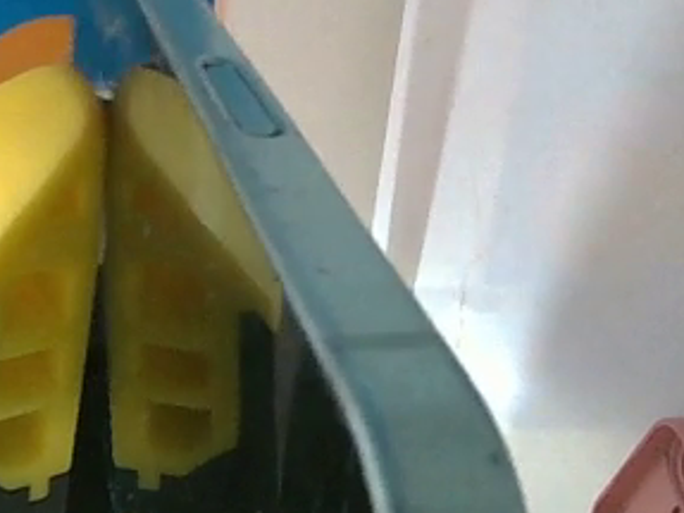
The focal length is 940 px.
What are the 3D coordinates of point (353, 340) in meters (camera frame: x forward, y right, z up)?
(0.056, 0.001, -0.005)

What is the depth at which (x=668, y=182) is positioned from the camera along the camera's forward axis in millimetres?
338

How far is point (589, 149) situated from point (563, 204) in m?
0.03

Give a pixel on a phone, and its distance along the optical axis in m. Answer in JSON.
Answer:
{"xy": [420, 425], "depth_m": 0.051}

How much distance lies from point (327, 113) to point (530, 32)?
0.31 m

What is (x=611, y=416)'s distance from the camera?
1.180ft

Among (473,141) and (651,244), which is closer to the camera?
(651,244)

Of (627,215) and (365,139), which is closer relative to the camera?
(627,215)

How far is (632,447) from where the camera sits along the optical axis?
0.34 meters

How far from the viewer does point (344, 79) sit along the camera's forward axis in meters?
0.75

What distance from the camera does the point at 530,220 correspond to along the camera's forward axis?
0.45 meters

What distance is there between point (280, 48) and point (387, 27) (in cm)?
8.7

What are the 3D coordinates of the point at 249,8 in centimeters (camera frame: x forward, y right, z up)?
(72.2, -7.2, 19.1)

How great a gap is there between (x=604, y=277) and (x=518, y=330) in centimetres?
7.8

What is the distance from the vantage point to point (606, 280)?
0.37 m

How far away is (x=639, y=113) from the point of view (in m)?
0.36

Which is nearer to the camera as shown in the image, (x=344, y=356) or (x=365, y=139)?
(x=344, y=356)

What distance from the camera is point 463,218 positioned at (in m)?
0.53
